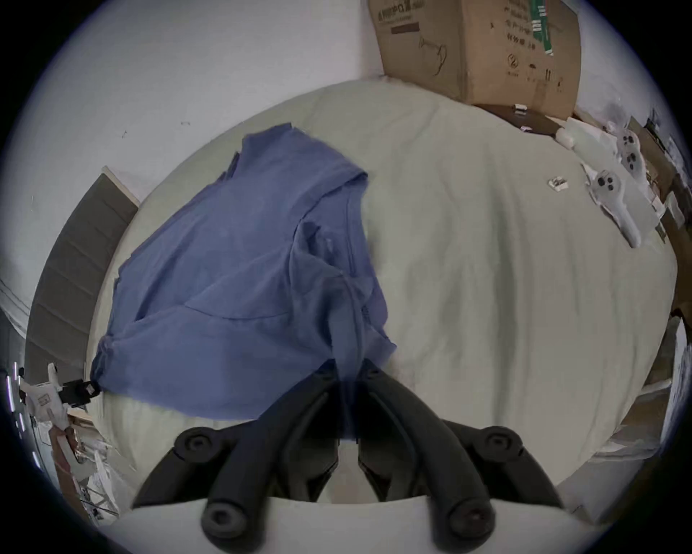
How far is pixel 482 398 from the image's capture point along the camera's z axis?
0.099 meters

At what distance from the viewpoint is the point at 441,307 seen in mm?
135

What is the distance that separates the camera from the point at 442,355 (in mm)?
120

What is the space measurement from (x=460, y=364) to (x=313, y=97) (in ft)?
2.739

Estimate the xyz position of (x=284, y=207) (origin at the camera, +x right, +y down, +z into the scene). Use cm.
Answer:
(-7.1, -8.0, 22.1)

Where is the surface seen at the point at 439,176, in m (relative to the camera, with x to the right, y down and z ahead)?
(0.104, -0.112, 0.195)

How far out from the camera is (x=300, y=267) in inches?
6.30

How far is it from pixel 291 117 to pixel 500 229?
570 mm

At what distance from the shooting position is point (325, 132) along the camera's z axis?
1.027 feet

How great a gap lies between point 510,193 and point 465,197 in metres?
0.060

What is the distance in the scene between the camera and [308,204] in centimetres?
21.4

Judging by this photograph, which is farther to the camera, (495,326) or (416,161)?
(416,161)

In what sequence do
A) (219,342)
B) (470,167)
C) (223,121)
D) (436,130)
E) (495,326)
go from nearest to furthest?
(495,326)
(219,342)
(470,167)
(436,130)
(223,121)

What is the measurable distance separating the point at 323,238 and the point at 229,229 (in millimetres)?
143

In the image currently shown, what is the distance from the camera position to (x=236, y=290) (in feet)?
0.576

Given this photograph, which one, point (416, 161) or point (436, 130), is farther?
point (436, 130)

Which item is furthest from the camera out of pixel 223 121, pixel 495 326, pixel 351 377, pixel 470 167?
pixel 223 121

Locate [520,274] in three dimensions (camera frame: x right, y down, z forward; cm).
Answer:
(14.2, -0.2, 12.7)

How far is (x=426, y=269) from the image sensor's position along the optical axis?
0.151m

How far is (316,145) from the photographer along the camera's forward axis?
28.0 centimetres

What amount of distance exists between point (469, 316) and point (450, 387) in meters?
0.050

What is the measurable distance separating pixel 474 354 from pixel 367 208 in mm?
158
